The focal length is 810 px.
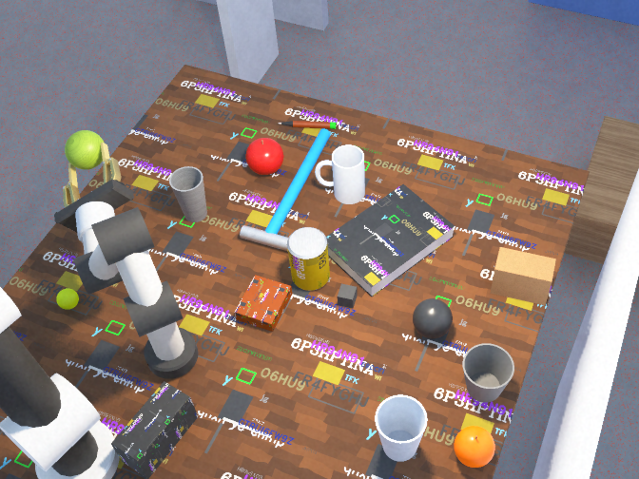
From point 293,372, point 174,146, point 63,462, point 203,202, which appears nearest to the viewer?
point 63,462

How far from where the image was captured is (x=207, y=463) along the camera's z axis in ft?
4.43

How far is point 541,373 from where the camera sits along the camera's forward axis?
2.45m

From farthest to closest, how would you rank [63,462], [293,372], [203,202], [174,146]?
[174,146] → [203,202] → [293,372] → [63,462]

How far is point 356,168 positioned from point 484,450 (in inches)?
23.85

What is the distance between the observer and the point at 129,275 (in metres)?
1.29

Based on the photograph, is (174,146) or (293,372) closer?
(293,372)

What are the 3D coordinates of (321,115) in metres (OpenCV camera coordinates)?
(0.006, -0.284, 1.845)

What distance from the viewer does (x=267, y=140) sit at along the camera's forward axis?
67.10 inches

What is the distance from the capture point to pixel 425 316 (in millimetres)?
1420

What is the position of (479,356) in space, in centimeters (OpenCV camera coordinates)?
(27.7, 20.3, 138.5)

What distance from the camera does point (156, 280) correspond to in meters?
1.31

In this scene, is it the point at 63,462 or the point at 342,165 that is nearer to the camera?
the point at 63,462

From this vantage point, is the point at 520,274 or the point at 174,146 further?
the point at 174,146

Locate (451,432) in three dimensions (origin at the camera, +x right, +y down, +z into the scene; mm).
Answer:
(222, 327, 1352)

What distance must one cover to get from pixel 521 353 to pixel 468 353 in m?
0.14

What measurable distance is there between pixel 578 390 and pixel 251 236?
684 millimetres

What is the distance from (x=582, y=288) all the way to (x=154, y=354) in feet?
5.44

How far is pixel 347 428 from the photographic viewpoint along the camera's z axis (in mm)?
1370

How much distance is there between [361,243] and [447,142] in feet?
1.19

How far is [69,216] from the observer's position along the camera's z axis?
59.39 inches

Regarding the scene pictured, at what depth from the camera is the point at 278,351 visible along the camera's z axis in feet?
4.83

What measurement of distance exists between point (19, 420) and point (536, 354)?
172.0 cm
